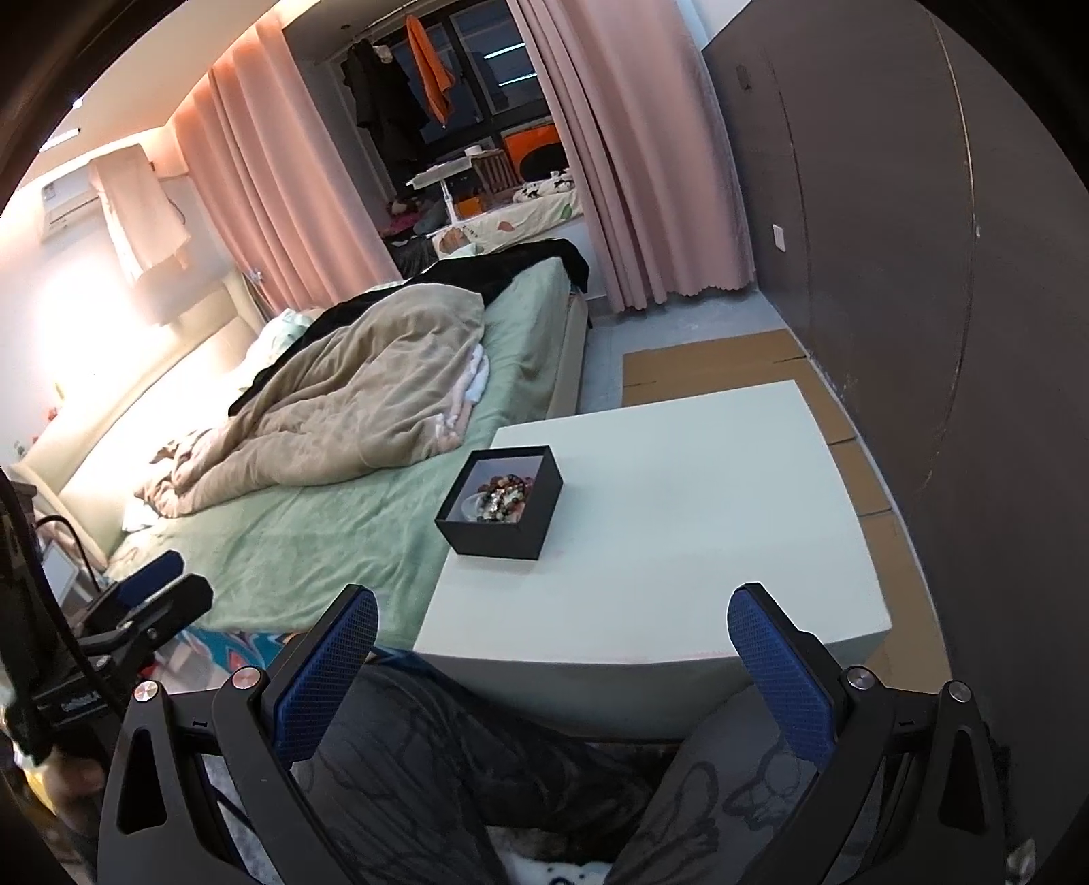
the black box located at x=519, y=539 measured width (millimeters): 124
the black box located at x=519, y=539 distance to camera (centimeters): 41
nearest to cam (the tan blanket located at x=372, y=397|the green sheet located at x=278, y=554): green sheet
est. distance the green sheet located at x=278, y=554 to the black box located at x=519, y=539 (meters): 0.48
